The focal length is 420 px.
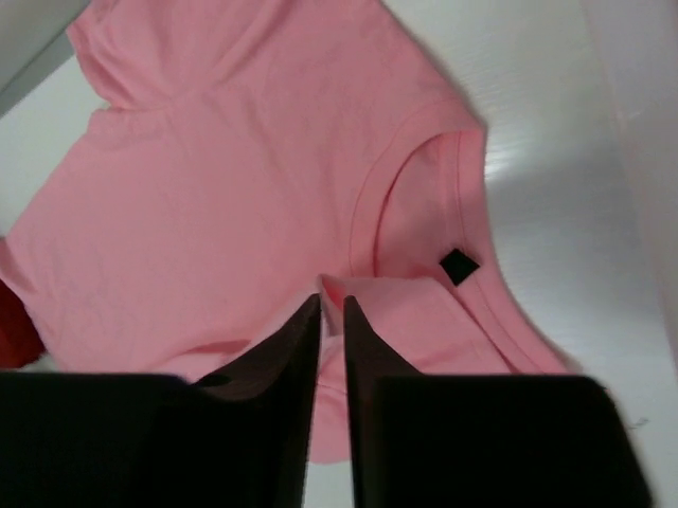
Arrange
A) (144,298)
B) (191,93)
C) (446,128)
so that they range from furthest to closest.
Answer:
(144,298) → (191,93) → (446,128)

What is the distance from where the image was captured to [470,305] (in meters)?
0.224

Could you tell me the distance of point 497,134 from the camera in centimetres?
19.1

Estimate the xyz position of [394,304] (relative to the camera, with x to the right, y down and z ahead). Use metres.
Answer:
(0.026, 0.031, 0.238)

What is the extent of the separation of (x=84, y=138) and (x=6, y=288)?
31.4cm

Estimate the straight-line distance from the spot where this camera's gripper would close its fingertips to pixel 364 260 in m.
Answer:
0.101

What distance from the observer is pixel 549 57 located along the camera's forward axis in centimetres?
17.1

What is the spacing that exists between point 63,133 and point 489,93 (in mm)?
370

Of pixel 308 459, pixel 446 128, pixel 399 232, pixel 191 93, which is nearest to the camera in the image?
pixel 446 128

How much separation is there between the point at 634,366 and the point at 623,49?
13.9 centimetres

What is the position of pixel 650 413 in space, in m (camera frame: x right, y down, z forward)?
(0.143, 0.077, 0.195)

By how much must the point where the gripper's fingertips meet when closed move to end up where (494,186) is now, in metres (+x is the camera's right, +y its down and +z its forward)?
(0.075, -0.050, 0.049)

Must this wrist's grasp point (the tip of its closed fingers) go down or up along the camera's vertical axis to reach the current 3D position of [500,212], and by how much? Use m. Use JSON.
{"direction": "up", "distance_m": 0.038}

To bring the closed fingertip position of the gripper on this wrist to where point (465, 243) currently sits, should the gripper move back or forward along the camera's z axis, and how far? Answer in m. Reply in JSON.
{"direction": "forward", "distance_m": 0.065}

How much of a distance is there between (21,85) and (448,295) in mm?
425

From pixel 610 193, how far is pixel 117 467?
19.8 cm

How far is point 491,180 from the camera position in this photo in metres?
0.198

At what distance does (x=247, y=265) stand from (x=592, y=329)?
0.715 feet

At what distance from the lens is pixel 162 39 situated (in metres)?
0.274

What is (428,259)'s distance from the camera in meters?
0.227

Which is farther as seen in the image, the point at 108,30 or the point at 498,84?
the point at 108,30

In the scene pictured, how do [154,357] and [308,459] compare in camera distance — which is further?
[154,357]

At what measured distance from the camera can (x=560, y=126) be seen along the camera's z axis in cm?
17.7

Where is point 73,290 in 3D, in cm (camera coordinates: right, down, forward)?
(-30.4, 4.4, 45.6)

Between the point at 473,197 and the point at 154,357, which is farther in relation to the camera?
the point at 154,357

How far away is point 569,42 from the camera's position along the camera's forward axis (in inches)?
6.56

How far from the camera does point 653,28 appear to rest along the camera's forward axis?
153 mm
